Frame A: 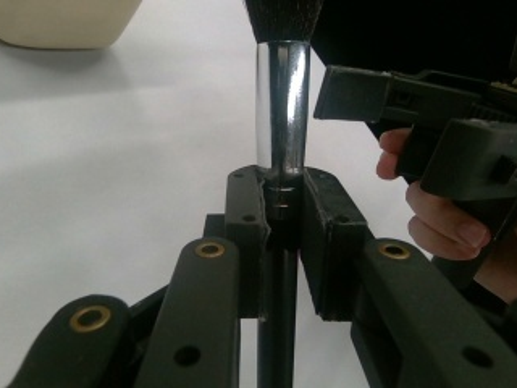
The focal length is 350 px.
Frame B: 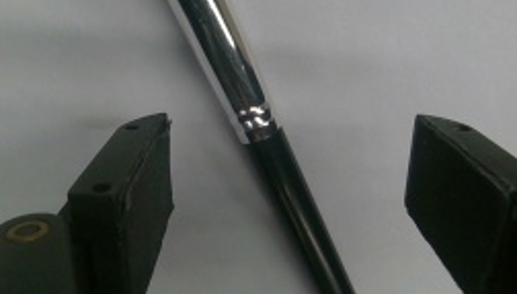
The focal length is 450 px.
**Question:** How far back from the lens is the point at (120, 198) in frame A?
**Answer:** 0.180 m

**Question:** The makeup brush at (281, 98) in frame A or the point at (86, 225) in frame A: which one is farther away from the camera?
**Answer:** The point at (86, 225) in frame A

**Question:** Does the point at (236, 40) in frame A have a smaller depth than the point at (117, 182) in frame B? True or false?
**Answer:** False

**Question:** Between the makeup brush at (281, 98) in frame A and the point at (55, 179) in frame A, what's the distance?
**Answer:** 0.132 m

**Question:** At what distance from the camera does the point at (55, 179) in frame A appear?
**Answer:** 0.161 m

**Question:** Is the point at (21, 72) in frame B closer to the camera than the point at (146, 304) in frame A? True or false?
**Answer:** False

